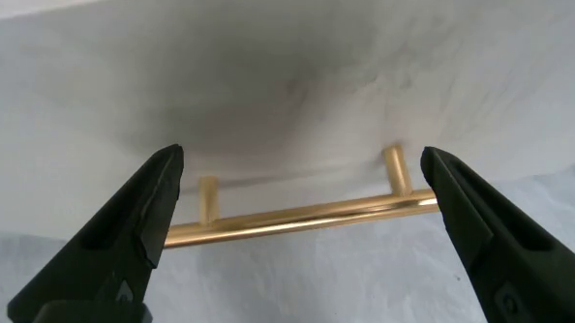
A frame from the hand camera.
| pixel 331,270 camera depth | 56.1cm |
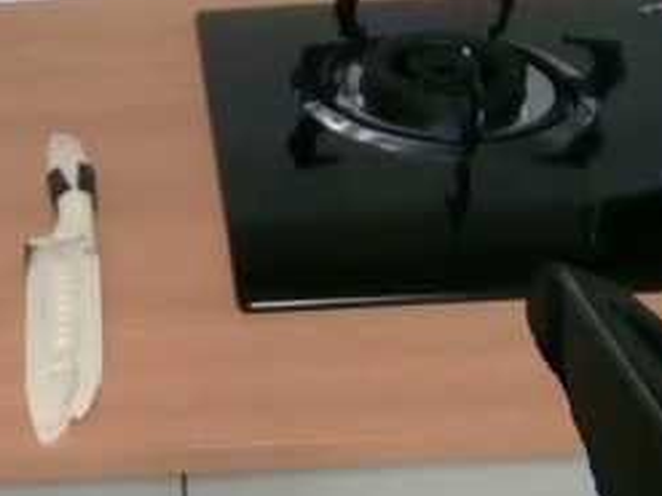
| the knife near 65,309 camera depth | 41.9cm |
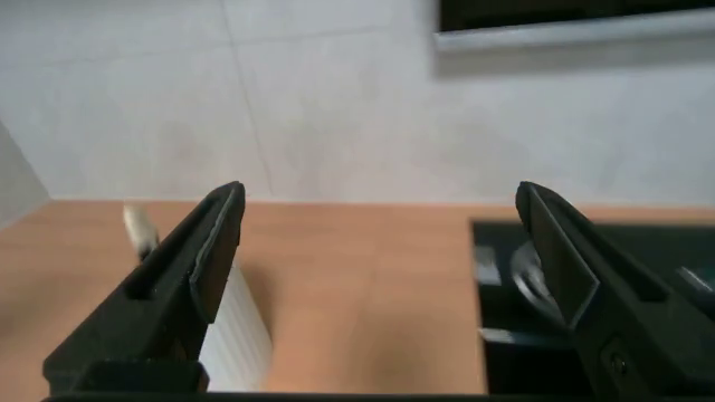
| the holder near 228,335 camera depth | 46.1cm |
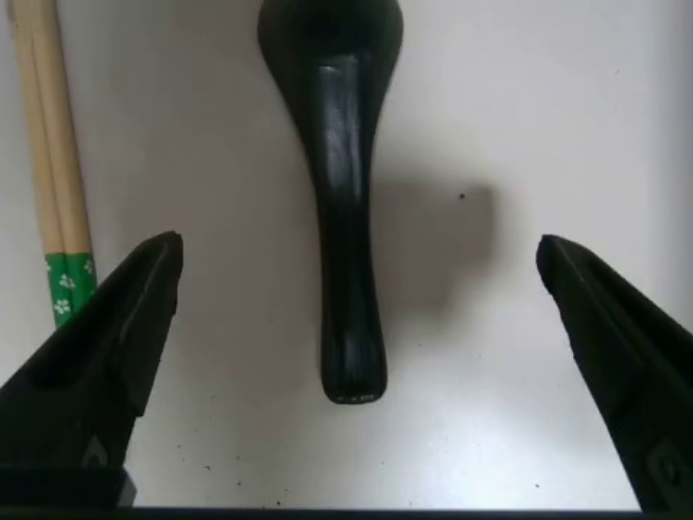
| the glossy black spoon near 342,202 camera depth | 15.2cm |
